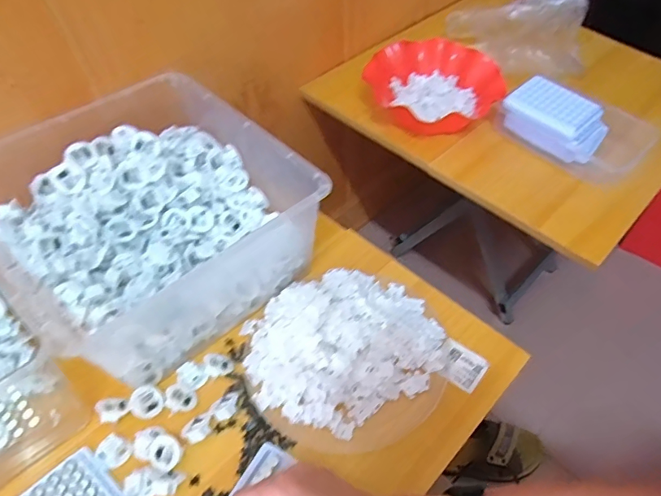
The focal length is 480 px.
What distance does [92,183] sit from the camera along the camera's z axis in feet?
1.884

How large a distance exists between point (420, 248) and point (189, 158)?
717 mm

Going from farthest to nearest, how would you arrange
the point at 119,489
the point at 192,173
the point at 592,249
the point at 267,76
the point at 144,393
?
the point at 592,249 > the point at 267,76 > the point at 192,173 > the point at 144,393 > the point at 119,489

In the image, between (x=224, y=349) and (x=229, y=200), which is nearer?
(x=224, y=349)

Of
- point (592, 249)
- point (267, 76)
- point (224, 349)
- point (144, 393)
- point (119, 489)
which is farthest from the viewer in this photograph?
point (592, 249)

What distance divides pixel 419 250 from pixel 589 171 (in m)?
0.576

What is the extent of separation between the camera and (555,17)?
2.703 ft

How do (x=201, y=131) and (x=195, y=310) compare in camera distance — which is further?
(x=201, y=131)

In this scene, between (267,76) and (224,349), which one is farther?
(267,76)

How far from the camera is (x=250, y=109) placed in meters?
0.815

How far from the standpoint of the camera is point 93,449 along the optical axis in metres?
0.492

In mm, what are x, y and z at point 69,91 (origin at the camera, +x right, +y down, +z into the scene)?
(-289, -170, 615)

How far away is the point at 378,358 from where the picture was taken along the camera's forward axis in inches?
20.21

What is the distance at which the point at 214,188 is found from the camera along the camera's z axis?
622 millimetres

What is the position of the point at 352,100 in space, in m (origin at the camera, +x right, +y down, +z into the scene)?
(0.043, -0.238, 0.828)

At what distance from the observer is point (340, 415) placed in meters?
0.481

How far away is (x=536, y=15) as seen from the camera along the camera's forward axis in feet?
2.725

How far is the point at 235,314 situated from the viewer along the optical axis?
0.557m

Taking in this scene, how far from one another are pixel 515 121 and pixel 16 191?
67.2 cm

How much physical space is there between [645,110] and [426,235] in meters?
0.525

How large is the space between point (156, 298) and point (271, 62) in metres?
0.433

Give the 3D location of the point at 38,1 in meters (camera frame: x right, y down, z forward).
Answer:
(-0.277, -0.233, 0.543)

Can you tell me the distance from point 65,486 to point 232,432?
15.0cm
